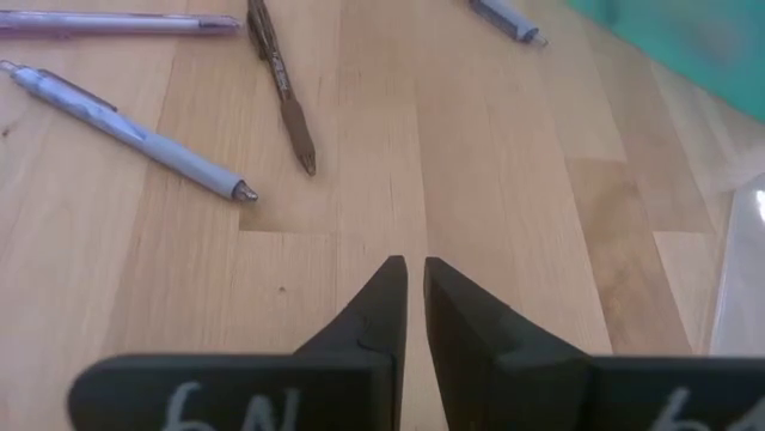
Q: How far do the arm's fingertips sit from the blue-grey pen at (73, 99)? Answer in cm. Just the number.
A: 19.6
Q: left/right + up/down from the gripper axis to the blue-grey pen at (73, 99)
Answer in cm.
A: left by 16.3, up by 4.2
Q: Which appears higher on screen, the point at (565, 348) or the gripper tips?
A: the gripper tips
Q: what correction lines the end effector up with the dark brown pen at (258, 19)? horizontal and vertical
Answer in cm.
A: left by 8.7, up by 8.4
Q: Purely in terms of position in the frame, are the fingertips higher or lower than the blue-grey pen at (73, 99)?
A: lower
